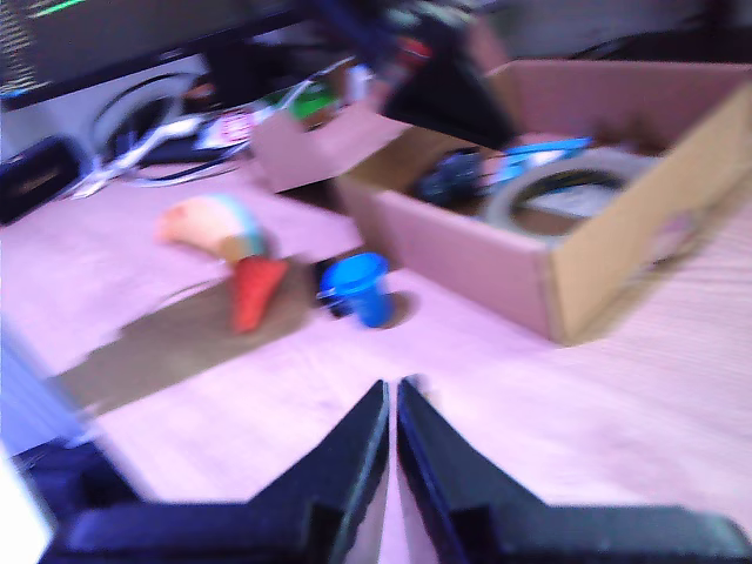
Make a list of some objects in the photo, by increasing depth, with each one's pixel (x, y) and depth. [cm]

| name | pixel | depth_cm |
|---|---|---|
| blue plastic cup | [357, 280] | 34.0 |
| cardboard box | [702, 114] | 36.9 |
| tape roll | [610, 168] | 40.5 |
| rainbow plush toy | [220, 226] | 46.4 |
| cardboard box | [291, 154] | 46.5 |
| green object | [317, 96] | 73.0 |
| computer monitor | [49, 48] | 73.1 |

